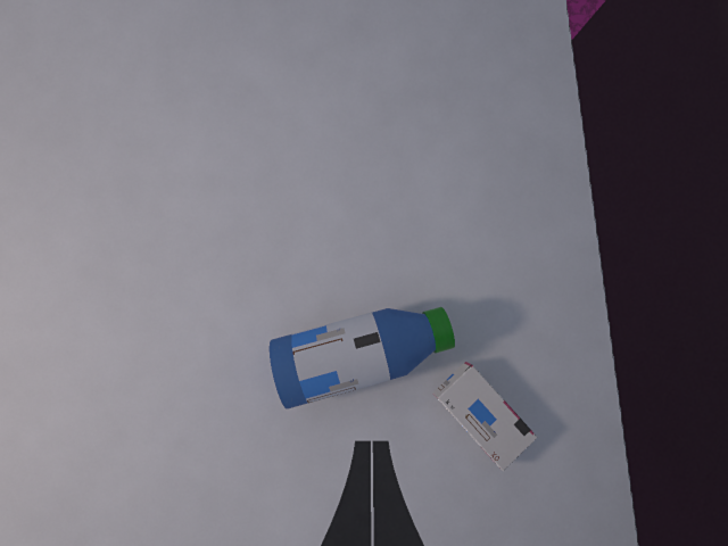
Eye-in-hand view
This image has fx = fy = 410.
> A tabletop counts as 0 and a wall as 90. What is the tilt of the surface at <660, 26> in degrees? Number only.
90
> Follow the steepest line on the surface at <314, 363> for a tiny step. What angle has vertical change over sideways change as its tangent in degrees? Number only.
8
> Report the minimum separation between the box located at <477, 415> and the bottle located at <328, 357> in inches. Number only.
0.8
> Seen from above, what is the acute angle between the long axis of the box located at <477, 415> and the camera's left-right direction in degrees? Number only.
48
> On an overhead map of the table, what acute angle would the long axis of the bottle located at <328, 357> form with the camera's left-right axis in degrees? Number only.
15
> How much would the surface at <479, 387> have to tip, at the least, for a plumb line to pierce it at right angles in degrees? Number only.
0
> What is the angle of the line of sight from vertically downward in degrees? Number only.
5
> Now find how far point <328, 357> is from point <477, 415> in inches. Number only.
4.6
